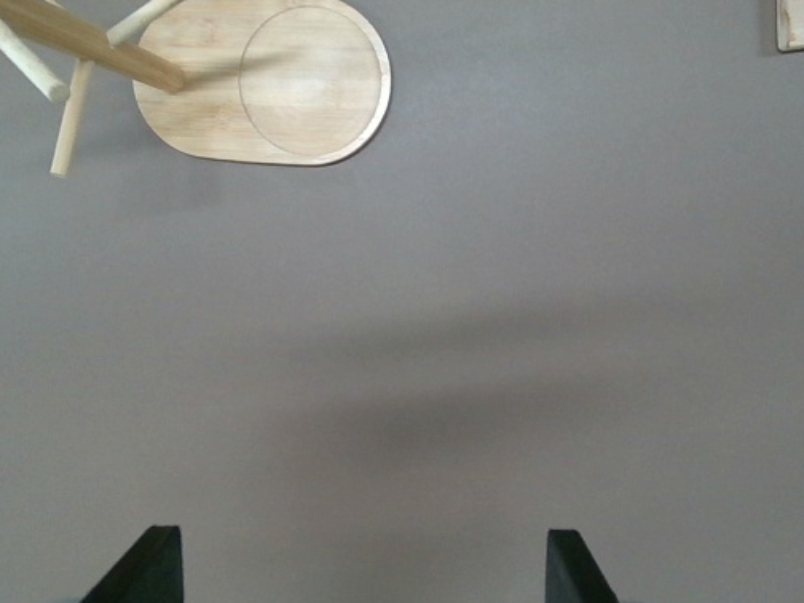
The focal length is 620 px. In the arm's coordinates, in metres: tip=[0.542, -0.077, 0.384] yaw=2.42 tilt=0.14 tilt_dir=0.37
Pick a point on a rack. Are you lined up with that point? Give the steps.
Rack: at (267, 75)
Going straight down, the gripper lands at: (421, 285)
Error right in the image: about -0.126 m
Error up in the image: about 0.178 m
Image right, in the arm's axes = (cos(yaw), sin(yaw)) = (cos(2.42), sin(2.42)) = (-0.751, 0.661)
Image up, in the arm's axes = (-sin(yaw), cos(yaw)) = (-0.661, -0.751)
Move = error right * image right + error up * image up = -0.126 * (-0.751, 0.661) + 0.178 * (-0.661, -0.751) = (-0.023, -0.217) m
Goal = tip + move = (0.542, -0.077) + (-0.023, -0.217) = (0.519, -0.294) m
Length of the move = sqrt((-0.023)^2 + (-0.217)^2) = 0.218 m
Lined up (within 0.02 m)? 0.218 >= 0.02, so no
